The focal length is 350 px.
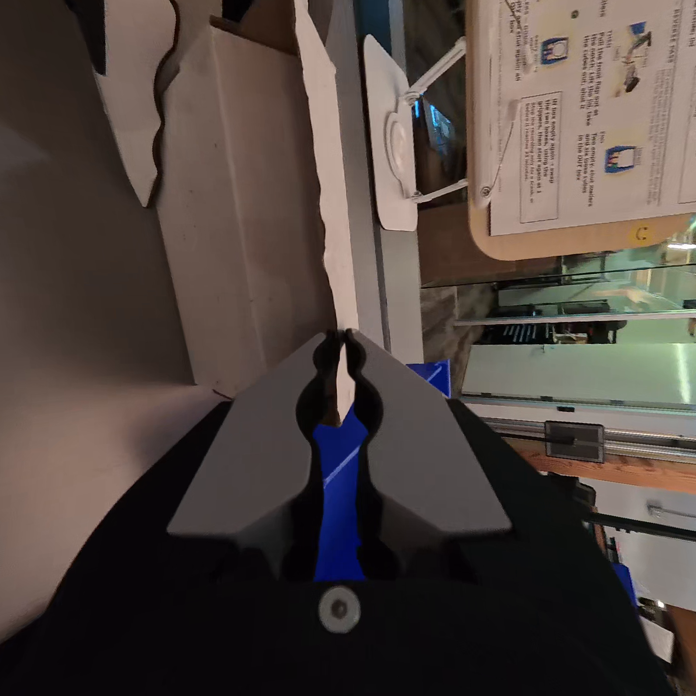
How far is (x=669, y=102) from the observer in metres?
0.37

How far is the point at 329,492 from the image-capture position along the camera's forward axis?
37.6 cm

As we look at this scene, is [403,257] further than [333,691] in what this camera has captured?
Yes

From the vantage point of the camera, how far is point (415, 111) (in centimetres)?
276.5

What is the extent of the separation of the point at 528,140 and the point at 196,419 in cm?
43.6

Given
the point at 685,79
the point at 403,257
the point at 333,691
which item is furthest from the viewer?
the point at 403,257

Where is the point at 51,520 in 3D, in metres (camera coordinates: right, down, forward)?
(-0.143, 0.084, 0.164)

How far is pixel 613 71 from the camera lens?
37.5cm

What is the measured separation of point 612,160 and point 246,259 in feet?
1.45

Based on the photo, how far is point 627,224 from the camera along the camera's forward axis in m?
0.41

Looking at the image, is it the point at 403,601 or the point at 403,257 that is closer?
the point at 403,601

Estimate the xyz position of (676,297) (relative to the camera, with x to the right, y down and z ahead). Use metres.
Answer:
(3.531, -0.521, 3.862)

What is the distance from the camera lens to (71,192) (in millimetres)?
175

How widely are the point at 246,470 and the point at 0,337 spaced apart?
0.15 meters

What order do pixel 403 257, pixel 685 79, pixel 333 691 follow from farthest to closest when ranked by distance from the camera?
pixel 403 257 → pixel 685 79 → pixel 333 691

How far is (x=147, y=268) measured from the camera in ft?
0.68

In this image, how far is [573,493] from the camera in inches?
97.72

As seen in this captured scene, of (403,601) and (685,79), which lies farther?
(685,79)

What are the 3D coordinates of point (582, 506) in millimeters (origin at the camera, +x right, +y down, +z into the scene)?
(1629, 1116, 2417)

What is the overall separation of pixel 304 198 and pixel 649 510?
5.79 metres

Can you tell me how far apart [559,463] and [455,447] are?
314.5 cm

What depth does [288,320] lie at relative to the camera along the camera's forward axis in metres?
0.15

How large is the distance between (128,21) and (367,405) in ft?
0.57
